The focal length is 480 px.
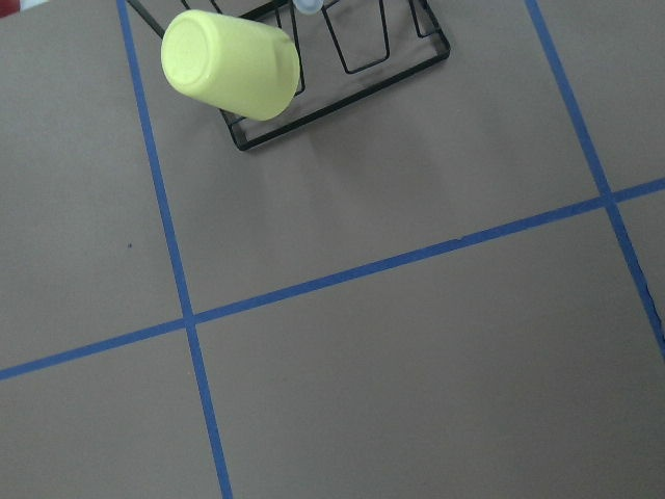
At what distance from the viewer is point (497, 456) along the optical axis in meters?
0.416

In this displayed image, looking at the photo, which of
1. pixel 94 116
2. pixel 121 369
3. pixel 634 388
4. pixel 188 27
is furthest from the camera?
pixel 94 116

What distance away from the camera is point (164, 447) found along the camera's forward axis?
0.461m

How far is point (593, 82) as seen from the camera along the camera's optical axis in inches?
17.40

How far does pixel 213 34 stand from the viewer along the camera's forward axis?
32.0cm

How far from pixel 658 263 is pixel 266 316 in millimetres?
351

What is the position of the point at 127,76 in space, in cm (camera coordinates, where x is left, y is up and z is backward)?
(22.0, 18.8, -51.7)

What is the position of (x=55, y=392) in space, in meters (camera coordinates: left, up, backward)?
(0.279, -0.142, -0.484)

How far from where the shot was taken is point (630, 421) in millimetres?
404

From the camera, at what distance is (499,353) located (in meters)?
0.426

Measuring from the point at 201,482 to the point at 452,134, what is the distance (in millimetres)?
404

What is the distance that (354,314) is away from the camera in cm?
44.9

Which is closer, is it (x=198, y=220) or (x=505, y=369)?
(x=505, y=369)

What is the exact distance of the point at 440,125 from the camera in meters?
0.459

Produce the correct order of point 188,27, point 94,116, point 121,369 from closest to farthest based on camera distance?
point 188,27 → point 121,369 → point 94,116

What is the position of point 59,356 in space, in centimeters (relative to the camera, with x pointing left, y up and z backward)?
(27.6, -10.6, -48.8)

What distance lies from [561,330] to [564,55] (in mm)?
254

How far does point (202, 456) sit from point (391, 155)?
1.106ft

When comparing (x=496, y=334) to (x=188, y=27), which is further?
(x=496, y=334)

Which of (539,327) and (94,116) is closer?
(539,327)

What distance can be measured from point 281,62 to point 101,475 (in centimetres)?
41.8

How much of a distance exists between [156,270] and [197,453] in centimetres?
18.1

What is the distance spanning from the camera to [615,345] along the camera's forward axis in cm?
41.2
